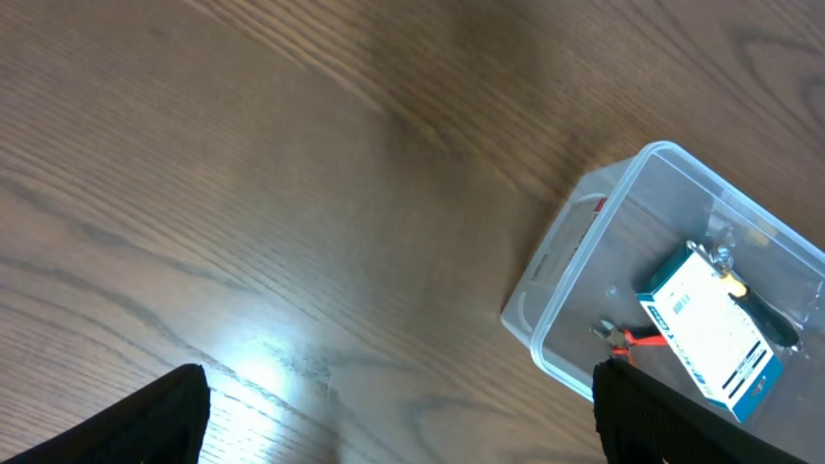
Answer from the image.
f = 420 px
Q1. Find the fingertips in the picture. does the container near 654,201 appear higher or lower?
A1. Higher

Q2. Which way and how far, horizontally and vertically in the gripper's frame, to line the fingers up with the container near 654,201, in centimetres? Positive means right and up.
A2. 22.7, -7.6

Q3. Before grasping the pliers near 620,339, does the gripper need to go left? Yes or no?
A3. No

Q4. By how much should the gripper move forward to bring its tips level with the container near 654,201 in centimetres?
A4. 29.8

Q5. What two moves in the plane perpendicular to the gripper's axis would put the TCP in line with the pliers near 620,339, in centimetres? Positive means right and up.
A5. 19.4, -19.2

